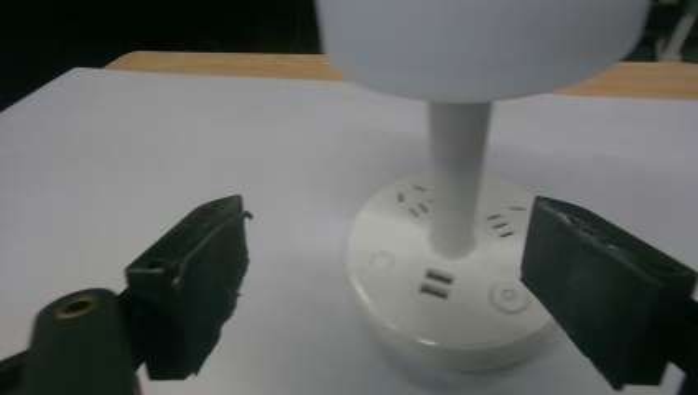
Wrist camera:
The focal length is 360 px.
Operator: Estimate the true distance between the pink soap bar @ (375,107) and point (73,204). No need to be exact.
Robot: I'd need a view that shows the pink soap bar, and this one doesn't.
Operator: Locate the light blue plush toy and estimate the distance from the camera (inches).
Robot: There isn't a light blue plush toy in this view.
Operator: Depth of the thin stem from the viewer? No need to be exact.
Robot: 6 inches
